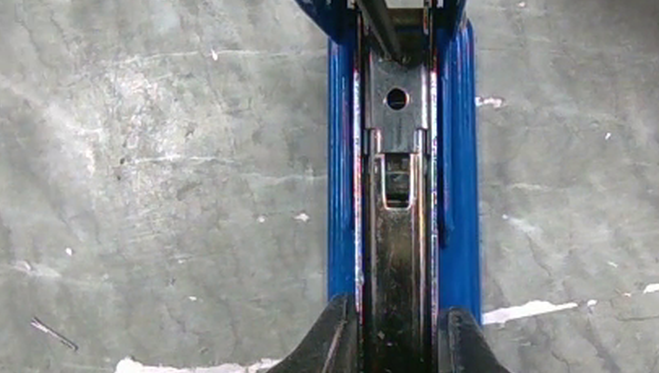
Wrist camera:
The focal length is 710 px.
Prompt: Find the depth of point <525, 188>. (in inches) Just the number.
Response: 6.1

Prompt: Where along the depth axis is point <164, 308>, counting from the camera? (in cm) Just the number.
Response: 16.9

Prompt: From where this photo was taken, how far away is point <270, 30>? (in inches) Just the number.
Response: 6.5

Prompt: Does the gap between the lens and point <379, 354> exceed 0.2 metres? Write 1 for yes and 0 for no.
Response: 0

